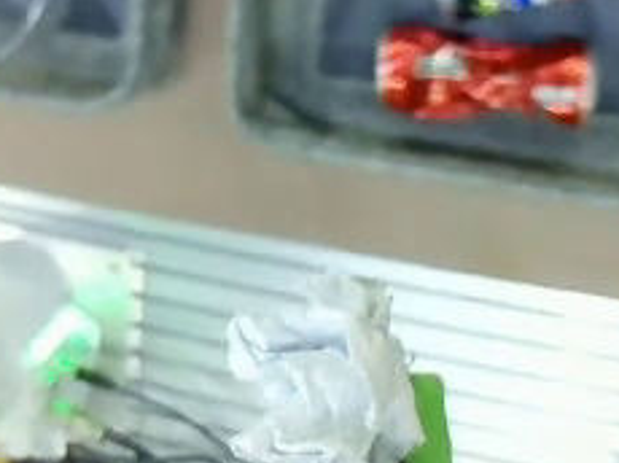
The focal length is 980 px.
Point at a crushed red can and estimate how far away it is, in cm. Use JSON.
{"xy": [437, 74], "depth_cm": 55.7}
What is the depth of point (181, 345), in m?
0.869
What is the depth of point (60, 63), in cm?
64.6
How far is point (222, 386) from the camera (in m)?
0.872
